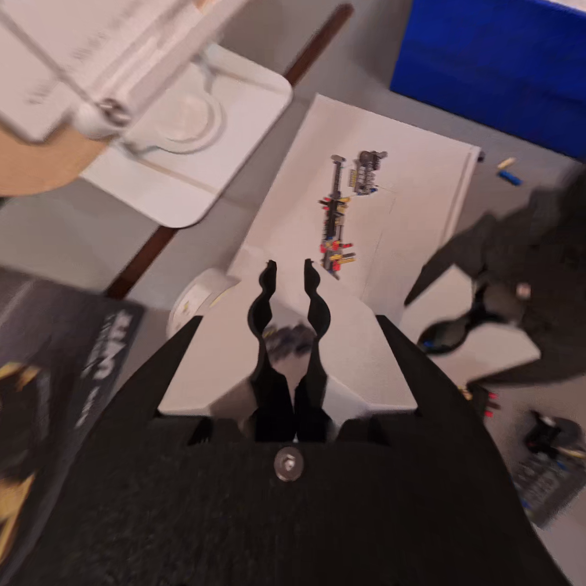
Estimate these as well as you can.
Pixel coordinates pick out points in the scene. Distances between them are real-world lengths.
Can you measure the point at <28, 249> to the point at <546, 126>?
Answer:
approximately 54.5 centimetres
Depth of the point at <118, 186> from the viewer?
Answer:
approximately 26.2 centimetres
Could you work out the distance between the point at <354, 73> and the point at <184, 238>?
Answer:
approximately 28.2 centimetres
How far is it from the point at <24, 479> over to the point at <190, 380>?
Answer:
approximately 19.8 centimetres
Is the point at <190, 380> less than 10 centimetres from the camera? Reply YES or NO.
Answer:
YES
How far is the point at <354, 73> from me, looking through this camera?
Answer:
approximately 29.6 centimetres
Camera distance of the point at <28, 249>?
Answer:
approximately 24.9 centimetres
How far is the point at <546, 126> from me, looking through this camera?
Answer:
approximately 25.3 centimetres
